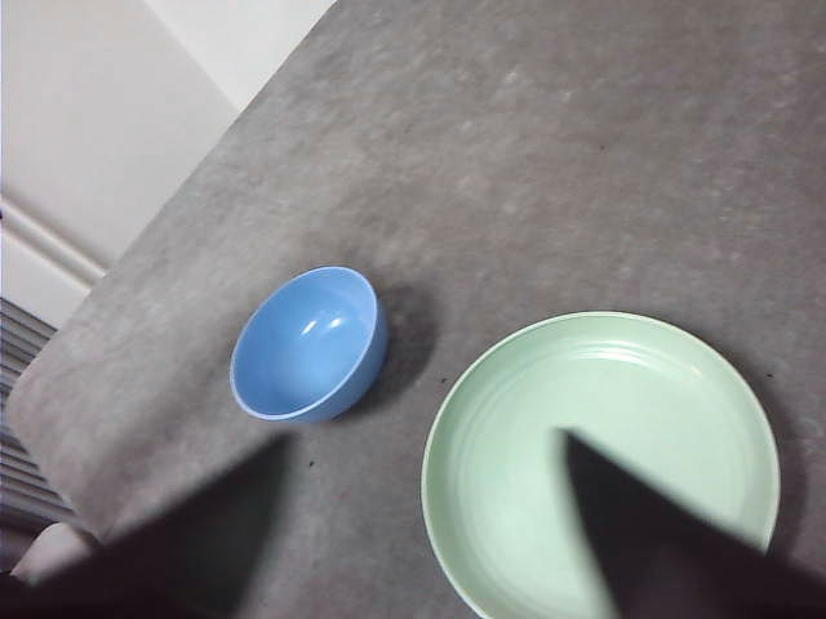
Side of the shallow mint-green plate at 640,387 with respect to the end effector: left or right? Right
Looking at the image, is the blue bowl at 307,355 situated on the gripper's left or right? Left
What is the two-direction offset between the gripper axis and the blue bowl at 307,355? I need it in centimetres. Left by 10.1 centimetres, down by 15.0 centimetres
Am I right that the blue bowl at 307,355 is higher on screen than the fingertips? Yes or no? Yes
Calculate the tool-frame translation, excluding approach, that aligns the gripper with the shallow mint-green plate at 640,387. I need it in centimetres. Right by 13.5 centimetres, down by 10.5 centimetres
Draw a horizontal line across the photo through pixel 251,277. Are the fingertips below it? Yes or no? Yes
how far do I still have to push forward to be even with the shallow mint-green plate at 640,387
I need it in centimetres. 21.5 centimetres
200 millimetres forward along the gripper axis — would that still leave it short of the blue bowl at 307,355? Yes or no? Yes
